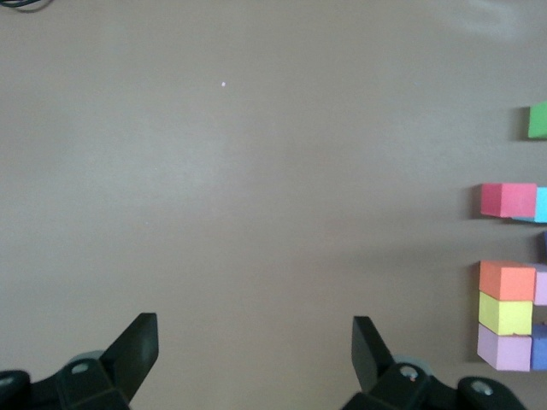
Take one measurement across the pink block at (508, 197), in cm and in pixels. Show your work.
Real size ≈ 5.9 cm
Opposite edges: (508, 183), (508, 216)
Size in pixels = 216 − 183 = 33 px
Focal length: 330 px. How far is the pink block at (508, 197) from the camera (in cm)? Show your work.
Depth = focal length × real size / size in pixels = 330 × 5.9 / 33 = 59.0 cm
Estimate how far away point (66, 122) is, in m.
0.644
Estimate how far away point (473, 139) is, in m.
0.631
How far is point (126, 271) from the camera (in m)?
0.658
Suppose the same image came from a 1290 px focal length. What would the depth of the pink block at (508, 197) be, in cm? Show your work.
Depth = focal length × real size / size in pixels = 1290 × 5.9 / 33 = 230.6 cm
